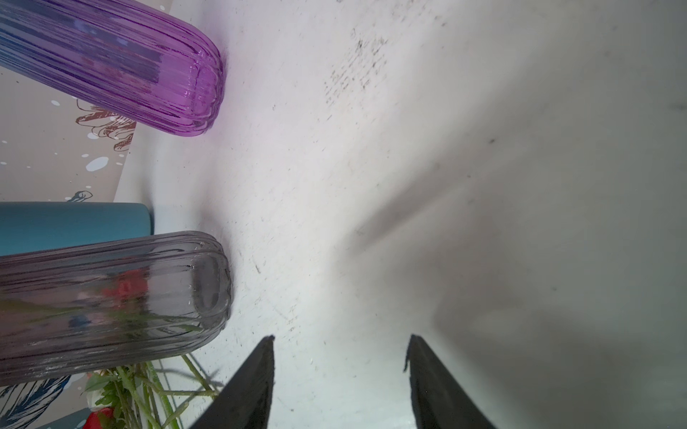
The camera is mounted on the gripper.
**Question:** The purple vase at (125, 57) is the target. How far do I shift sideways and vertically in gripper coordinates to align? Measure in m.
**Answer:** Shift 0.185 metres to the left and 0.105 metres up.

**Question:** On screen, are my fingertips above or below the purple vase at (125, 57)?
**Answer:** The fingertips appear below the purple vase at (125, 57) in the photo.

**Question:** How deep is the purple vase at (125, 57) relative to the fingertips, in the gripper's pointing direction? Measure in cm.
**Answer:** I'd say 18.3 centimetres.

